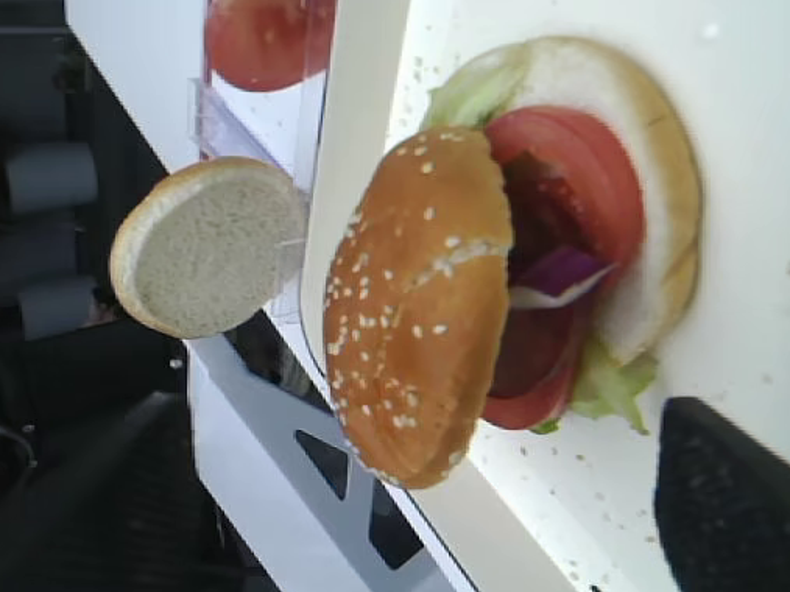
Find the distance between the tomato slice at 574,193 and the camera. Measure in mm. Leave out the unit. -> 180
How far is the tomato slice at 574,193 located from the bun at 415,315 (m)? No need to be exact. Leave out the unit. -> 0.05
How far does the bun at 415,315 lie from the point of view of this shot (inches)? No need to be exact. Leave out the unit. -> 6
